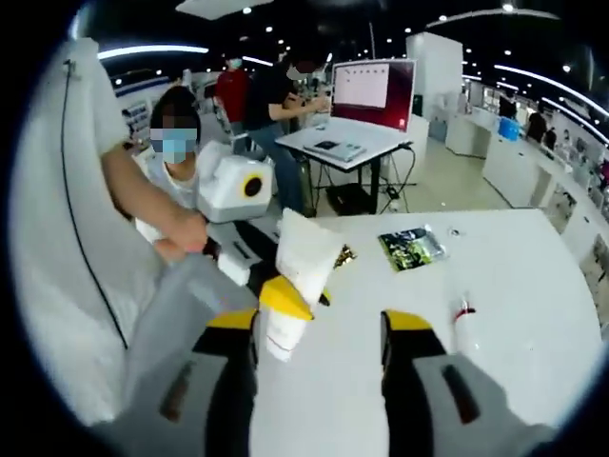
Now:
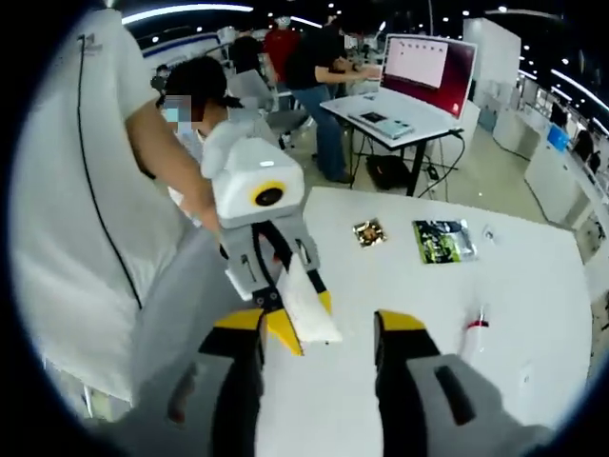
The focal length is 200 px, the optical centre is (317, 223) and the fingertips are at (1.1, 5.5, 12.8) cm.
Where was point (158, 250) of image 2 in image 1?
[139, 289]
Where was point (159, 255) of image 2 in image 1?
[139, 296]
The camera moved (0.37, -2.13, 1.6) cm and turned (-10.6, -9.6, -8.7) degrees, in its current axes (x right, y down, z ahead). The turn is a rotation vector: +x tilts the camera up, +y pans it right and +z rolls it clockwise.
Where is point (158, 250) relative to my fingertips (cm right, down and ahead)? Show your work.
Same point in image 1: (139, 289)
Lens distortion: too large to triangulate
Depth by eye ≈ 22.1 cm
Right of the camera ≈ -23.3 cm
Down from the camera ≈ 4.1 cm
From the fingertips = (right, down, depth) − fingertips = (-23.3, 4.1, 22.1) − (1.1, 5.5, 12.8) = (-24.4, -1.4, 9.3) cm
Between the fingers? no
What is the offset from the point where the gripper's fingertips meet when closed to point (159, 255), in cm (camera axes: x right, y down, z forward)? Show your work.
Same point in image 1: (139, 296)
Lens distortion: too large to triangulate
Depth by eye ≈ 22.2 cm
Right of the camera ≈ -23.3 cm
Down from the camera ≈ 4.8 cm
From the fingertips = (right, down, depth) − fingertips = (-23.3, 4.8, 22.2) − (1.1, 5.5, 12.8) = (-24.4, -0.7, 9.4) cm
Between the fingers? no
